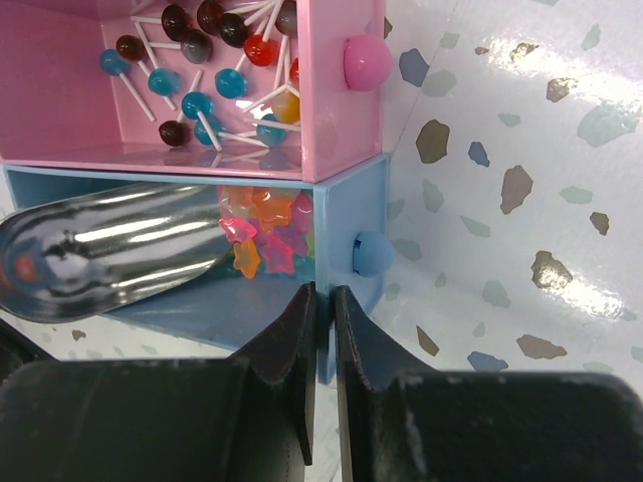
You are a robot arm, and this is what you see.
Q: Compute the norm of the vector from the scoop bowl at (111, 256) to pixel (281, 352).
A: Approximately 13.7 cm.
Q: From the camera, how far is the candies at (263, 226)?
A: About 19.3 cm from the camera.
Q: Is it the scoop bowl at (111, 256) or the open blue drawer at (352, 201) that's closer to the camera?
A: That's the open blue drawer.
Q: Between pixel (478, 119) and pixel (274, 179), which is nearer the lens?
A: It's pixel (274, 179).
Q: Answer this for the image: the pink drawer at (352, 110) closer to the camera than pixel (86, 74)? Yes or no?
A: Yes.
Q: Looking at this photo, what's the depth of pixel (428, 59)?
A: Close to 16.6 cm.
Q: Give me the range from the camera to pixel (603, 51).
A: About 14.3 cm from the camera.
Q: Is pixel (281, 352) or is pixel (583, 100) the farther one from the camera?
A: That's pixel (583, 100).
